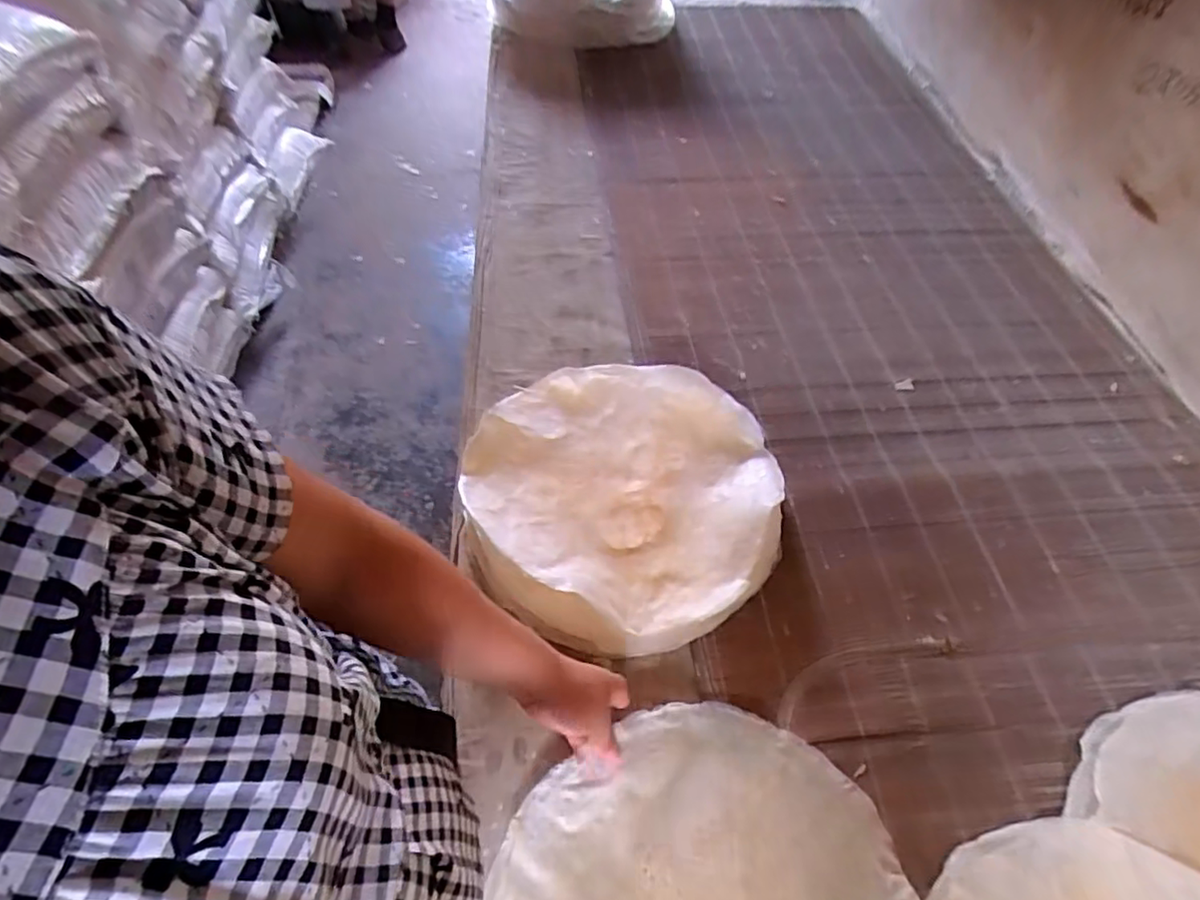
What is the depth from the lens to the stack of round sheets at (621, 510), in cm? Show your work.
Edges: (457, 494), (785, 494)
Real size across the line of sight ≈ 36.8 cm
Size in the image = 785 − 457 = 328 px
Focal length ≈ 620 px
Depth = focal length × real size / size in the image = 620 × 36.8 / 328 = 69.6 cm
